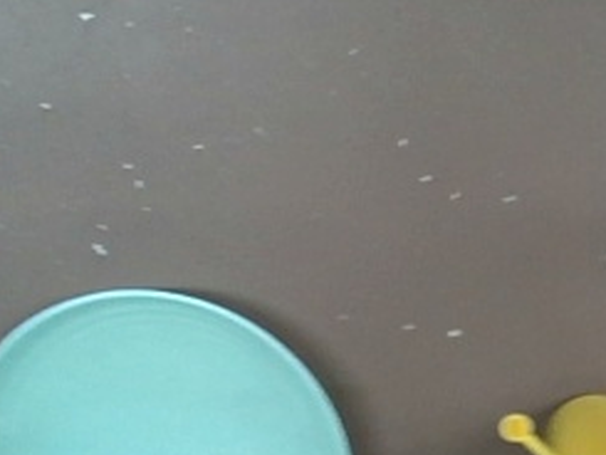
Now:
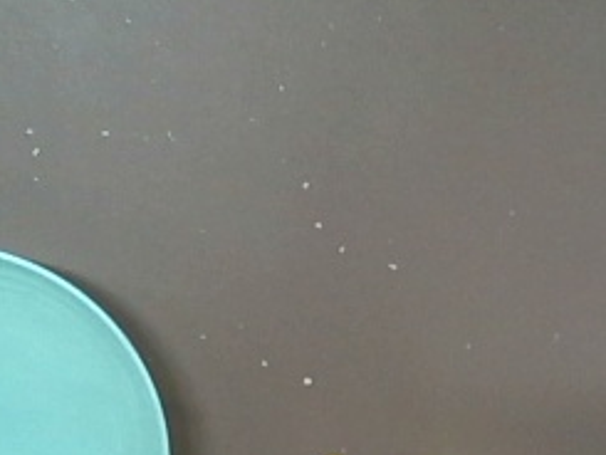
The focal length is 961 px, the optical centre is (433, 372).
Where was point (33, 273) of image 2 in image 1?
[171, 301]
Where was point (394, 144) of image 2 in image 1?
[479, 75]
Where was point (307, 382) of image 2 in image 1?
[455, 333]
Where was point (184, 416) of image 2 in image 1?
[345, 397]
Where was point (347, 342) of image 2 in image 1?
[483, 285]
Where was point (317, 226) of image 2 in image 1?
[425, 179]
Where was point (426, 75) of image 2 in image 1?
out of view
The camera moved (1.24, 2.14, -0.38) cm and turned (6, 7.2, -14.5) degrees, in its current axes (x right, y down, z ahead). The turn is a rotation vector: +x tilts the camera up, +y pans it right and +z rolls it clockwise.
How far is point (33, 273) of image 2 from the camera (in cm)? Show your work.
Match in image 1: (171, 301)
Lens distortion: small
With the camera's turn undone = (171, 301) rotated by (-6, -7.2, 14.5) degrees = (54, 319)
Parallax in y = 319 - 273 = 46 px
Pixels from centre = 319 - 372 = -53 px
Depth = (focal length · move down - pixels from centre · move ahead) / parallax = (961 · 2.14 - (-53) · (-0.38)) / 46 = (2056.54 - 20.14) / 46 = 2036.4 / 46 = 44.3 cm
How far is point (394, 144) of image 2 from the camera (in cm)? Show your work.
Match in image 1: (479, 75)
Lens distortion: small
With the camera's turn undone = (479, 75) rotated by (-6, -7.2, 14.5) degrees = (418, 187)
Parallax in y = 187 - 144 = 43 px
Pixels from centre = 187 - 372 = -185 px
Depth = (focal length · move down - pixels from centre · move ahead) / parallax = (961 · 2.14 - (-185) · (-0.38)) / 43 = (2056.54 - 70.3) / 43 = 1986.24 / 43 = 46.2 cm
